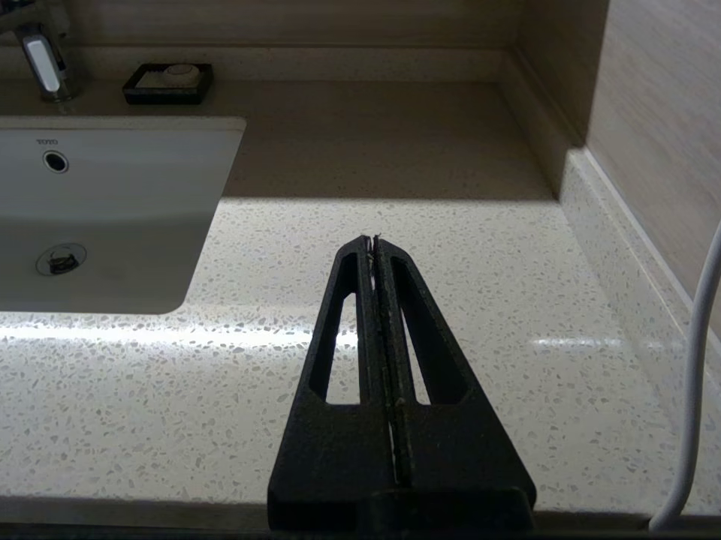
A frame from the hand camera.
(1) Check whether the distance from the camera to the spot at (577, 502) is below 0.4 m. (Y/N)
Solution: Y
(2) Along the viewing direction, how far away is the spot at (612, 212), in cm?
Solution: The z-distance from the camera to the spot at (612, 212) is 32.8 cm.
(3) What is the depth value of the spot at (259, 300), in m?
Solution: Seen from the camera, the spot at (259, 300) lies at a depth of 0.326 m.
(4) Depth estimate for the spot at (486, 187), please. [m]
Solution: From the viewpoint of this photo, the spot at (486, 187) is 0.413 m away.
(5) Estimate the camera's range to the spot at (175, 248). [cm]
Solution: The spot at (175, 248) sits 48.8 cm from the camera.
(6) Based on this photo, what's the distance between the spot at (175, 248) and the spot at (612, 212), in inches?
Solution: The vector from the spot at (175, 248) to the spot at (612, 212) has a length of 15.4 in.
